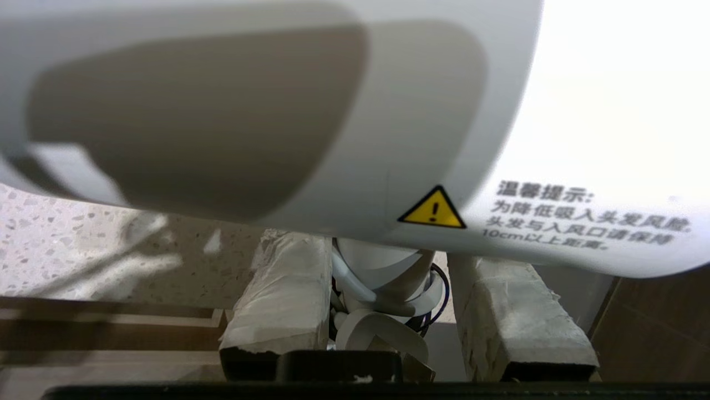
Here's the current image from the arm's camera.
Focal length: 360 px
| distance from camera to the surface at (75,352) | 513 mm |
| the surface at (118,358) distance from lens | 528 mm |
| range to the surface at (644,370) | 748 mm |
